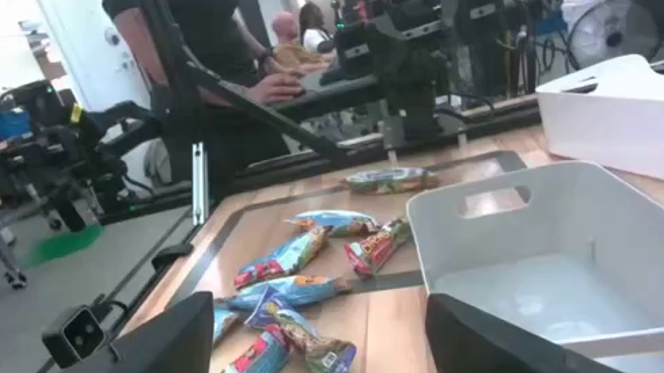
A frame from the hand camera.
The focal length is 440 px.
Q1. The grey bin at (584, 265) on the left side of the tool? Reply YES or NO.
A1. NO.

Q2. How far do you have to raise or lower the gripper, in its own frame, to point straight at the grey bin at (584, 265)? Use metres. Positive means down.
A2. 0.090

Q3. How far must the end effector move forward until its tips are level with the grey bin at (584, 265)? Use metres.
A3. 0.221

